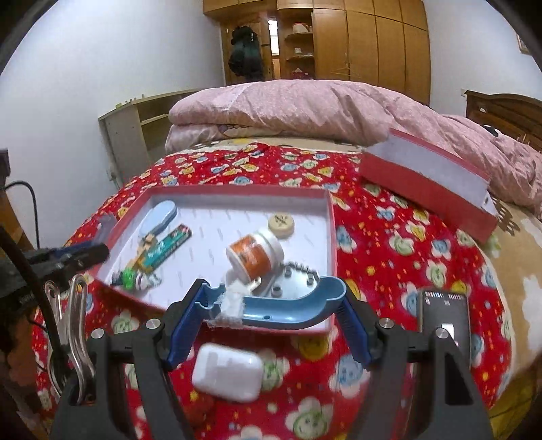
does the camera sit more than 10 centimetres from the surface at 285,289

yes

How far from the camera would you say the surface at 222,99 is? Round it. Say it as you would aloud.

sixty-seven centimetres

Check whether the distance from the camera to the surface at 362,199 exceeds 13 centimetres.

yes

If I'm looking through this camera, how far away is the surface at 221,191? Round it. Say it as you would aloud.

twenty-eight centimetres

Between the surface at 222,99 and the surface at 221,191, what's the distance? Round it. Say it as you would aloud.

sixty centimetres

Could you estimate how far the surface at 390,152 is from the camera? Round it. Say it as you would aloud.

forty centimetres

What depth does the camera see the surface at 425,185 at? Round it. Say it as you would aloud.

twenty-six centimetres

